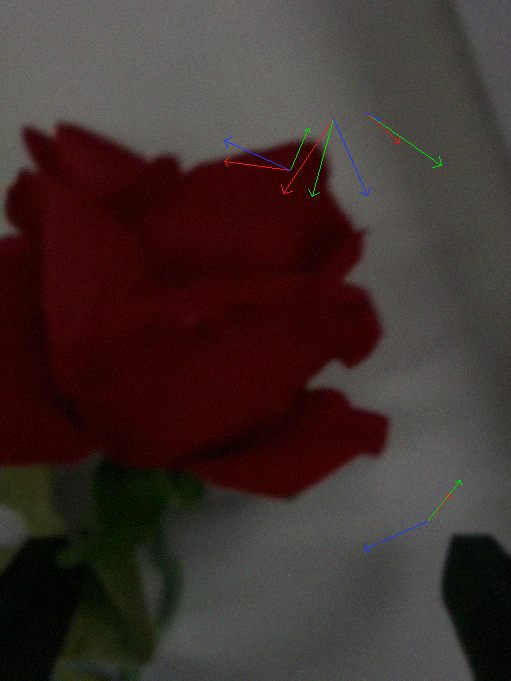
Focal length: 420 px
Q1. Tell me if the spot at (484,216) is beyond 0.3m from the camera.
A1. No

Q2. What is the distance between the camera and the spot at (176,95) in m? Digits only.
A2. 0.111

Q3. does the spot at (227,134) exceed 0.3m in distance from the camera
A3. No

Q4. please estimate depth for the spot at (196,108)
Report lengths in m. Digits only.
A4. 0.112

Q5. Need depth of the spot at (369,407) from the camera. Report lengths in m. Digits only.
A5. 0.120

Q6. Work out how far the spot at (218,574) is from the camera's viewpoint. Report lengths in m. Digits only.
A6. 0.126

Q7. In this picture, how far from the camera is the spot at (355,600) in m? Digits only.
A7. 0.126

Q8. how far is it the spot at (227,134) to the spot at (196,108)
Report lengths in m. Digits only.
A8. 0.011

